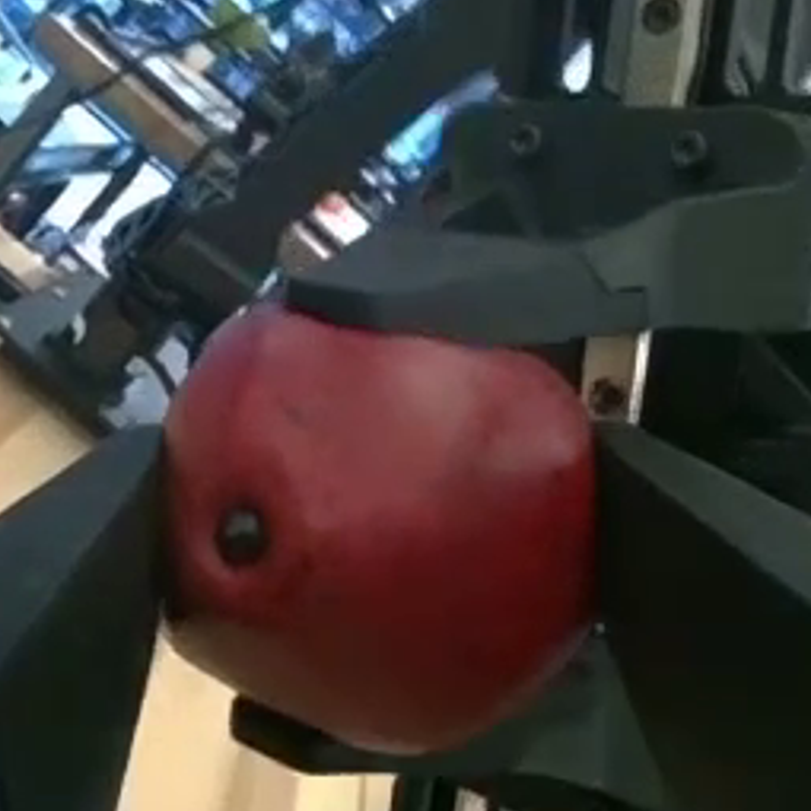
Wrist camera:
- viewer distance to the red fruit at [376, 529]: 9 cm
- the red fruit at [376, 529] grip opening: 4 cm
